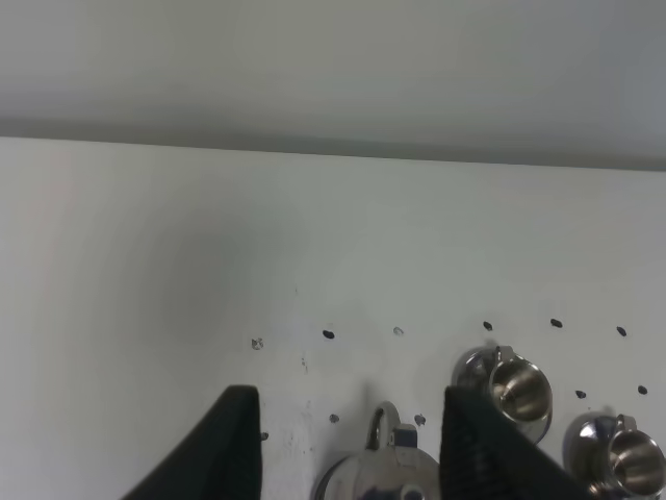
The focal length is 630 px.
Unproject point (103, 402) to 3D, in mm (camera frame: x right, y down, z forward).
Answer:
(-170, 117, 478)

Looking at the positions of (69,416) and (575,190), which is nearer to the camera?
(69,416)

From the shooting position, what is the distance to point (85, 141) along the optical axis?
597mm

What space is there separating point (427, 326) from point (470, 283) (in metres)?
0.071

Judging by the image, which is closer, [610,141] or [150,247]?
[150,247]

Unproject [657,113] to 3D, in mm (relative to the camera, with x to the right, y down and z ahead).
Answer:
(372, -152, 729)

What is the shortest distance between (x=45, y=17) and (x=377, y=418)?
417 millimetres

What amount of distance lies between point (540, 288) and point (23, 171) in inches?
19.67

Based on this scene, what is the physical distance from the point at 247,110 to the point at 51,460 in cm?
35.6

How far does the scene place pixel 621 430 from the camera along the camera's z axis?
0.559m

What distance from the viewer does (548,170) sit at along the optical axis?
732 mm

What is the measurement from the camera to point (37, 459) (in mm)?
449

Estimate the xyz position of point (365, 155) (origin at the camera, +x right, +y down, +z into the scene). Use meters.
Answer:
(0.040, -0.104, 0.722)

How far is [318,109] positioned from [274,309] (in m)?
0.216

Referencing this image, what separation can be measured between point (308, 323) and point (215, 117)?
0.230 meters

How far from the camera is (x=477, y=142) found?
72.8 centimetres

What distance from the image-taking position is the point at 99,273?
529 millimetres

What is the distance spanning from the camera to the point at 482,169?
70.5cm

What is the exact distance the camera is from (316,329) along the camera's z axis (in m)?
0.557

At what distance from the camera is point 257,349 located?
1.749ft

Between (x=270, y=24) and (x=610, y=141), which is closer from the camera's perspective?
(x=270, y=24)
